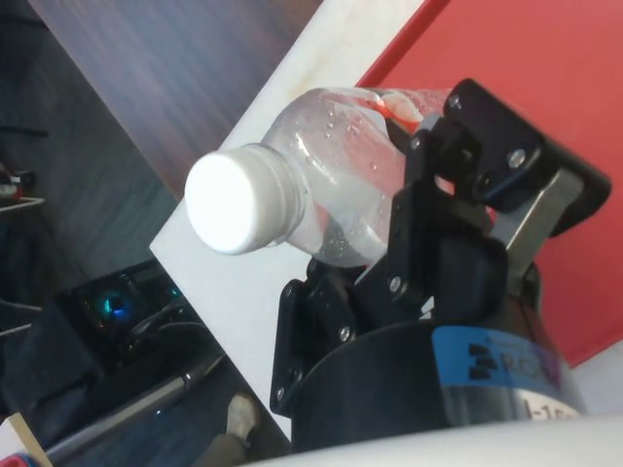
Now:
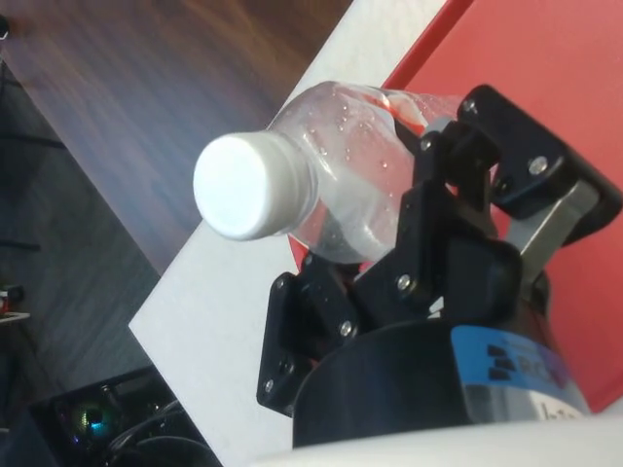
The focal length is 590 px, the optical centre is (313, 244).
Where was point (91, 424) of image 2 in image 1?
[113, 311]
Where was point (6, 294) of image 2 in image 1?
[19, 180]
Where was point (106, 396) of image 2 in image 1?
[126, 284]
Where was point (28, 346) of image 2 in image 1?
[45, 231]
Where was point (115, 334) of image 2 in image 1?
[129, 222]
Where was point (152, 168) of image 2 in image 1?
[163, 92]
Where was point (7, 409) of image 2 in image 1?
[30, 288]
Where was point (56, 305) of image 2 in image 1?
[69, 192]
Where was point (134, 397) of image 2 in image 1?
[152, 285]
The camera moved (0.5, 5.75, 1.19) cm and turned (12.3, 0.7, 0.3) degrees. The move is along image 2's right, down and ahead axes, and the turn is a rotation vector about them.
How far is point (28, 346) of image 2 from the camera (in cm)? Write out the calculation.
Match in image 1: (45, 231)
Lens distortion: small
With the camera's turn undone = (45, 231) rotated by (-12.3, -0.7, -0.3) degrees = (31, 361)
Parallax in y = 361 − 346 = 15 px
Pixels from centre = 361 − 244 = 117 px
Depth = (focal length × move down − pixels from centre × move ahead) ÷ parallax = (590 × 5.75 − 117 × 1.19) ÷ 15 = (3392.5 − 139.23) ÷ 15 = 3253.27 ÷ 15 = 216.9 cm
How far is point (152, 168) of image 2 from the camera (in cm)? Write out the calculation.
Match in image 1: (163, 92)
Lens distortion: small
With the camera's turn undone = (163, 92) rotated by (-12.3, -0.7, -0.3) degrees = (160, 222)
Parallax in y = 222 − 168 = 54 px
Pixels from centre = 222 − 244 = -22 px
Depth = (focal length × move down − pixels from centre × move ahead) ÷ parallax = (590 × 5.75 − (-22) × 1.19) ÷ 54 = (3392.5 − (-26.18)) ÷ 54 = 3418.68 ÷ 54 = 63.3 cm
